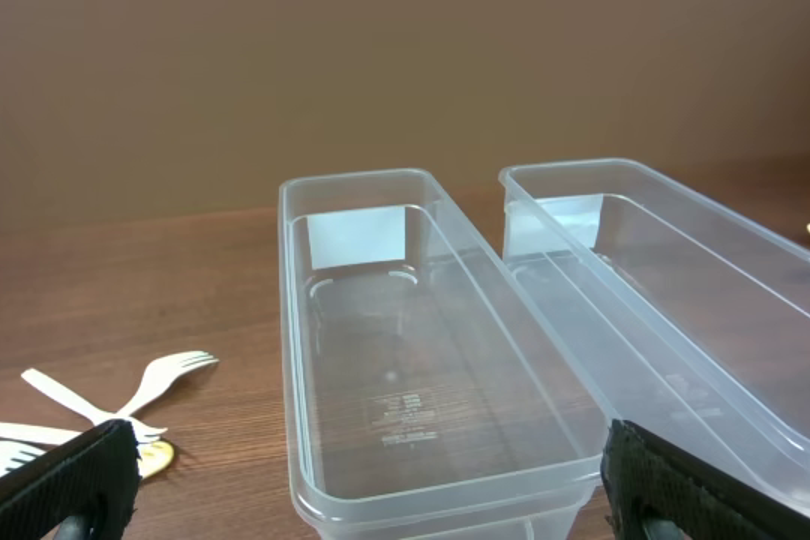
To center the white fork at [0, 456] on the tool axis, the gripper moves 22 cm left and 15 cm down.
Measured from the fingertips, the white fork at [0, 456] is 30 cm away.
